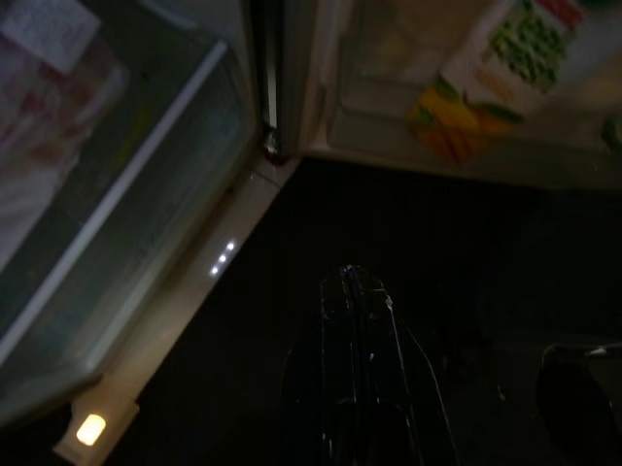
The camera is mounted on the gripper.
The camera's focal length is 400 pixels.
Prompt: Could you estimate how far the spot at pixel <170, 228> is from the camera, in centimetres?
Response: Approximately 55.7 cm

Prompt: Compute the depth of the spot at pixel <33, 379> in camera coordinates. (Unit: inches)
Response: Approximately 17.8 in

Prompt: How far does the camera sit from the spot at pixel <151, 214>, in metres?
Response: Approximately 0.495 m

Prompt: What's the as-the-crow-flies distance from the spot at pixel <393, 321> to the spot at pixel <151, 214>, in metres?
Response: Approximately 0.470 m

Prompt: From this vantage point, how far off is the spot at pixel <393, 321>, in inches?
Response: Approximately 3.2 in

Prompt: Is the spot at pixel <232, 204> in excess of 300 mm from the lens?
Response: Yes

